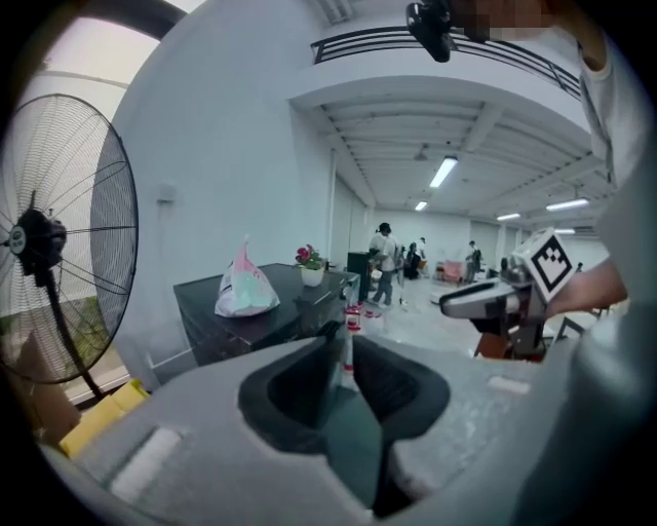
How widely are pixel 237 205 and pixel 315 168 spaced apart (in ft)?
3.804

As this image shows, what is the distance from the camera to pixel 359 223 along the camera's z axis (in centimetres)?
439.7

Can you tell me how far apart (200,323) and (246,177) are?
0.969 meters

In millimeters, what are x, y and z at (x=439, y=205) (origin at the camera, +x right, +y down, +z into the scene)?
(3332, -1716, 4130)

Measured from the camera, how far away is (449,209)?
13.344 ft

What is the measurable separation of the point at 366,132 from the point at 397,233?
3.456 m

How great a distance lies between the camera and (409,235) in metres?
4.568

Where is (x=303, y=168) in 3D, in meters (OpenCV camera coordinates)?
(-0.314, -0.963, 1.466)

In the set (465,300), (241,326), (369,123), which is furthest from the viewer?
(369,123)

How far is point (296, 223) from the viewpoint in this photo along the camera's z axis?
1509mm

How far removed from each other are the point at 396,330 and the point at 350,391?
1.450 m

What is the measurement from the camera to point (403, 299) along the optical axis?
3.170 metres

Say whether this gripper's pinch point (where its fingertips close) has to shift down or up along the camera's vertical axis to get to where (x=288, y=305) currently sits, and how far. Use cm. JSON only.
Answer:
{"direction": "down", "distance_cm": 7.2}

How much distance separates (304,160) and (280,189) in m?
0.515

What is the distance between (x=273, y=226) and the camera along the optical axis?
1.231 metres

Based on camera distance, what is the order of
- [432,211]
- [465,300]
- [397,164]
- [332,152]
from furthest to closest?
[432,211], [397,164], [332,152], [465,300]

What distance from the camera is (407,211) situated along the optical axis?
14.938 ft

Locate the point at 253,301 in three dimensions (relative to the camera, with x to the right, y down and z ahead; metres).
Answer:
(-0.169, 0.086, 0.298)

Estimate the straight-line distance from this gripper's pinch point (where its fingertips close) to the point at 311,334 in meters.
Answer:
0.363

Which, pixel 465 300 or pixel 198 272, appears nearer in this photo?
pixel 465 300

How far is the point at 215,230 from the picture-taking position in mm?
781

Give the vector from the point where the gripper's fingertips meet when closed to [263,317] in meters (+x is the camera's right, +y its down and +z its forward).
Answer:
(-0.173, 0.082, 0.224)

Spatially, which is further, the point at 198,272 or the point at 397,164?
the point at 397,164

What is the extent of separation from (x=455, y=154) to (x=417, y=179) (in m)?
1.274

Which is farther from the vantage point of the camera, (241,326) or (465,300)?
(241,326)

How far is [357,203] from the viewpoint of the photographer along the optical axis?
404.5cm

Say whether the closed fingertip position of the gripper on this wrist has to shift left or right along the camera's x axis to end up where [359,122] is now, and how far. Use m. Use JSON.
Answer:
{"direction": "right", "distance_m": 0.331}
